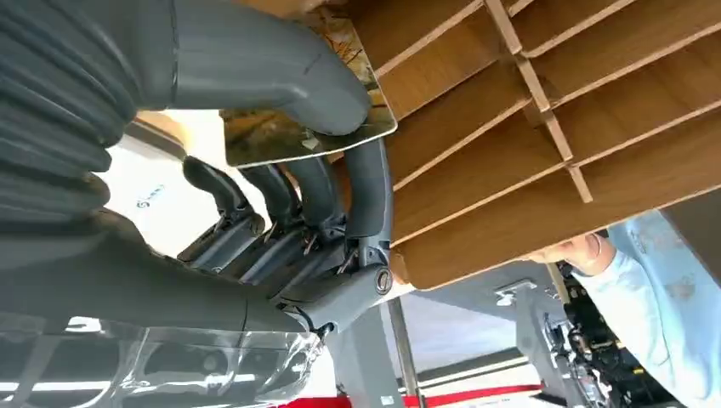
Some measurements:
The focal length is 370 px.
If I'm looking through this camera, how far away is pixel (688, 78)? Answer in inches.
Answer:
5.4 inches.
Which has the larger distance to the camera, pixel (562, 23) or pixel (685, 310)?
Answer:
Pixel (685, 310).
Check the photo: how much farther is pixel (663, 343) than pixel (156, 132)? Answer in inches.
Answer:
15.2 inches.
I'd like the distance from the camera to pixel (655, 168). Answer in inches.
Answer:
6.1 inches.
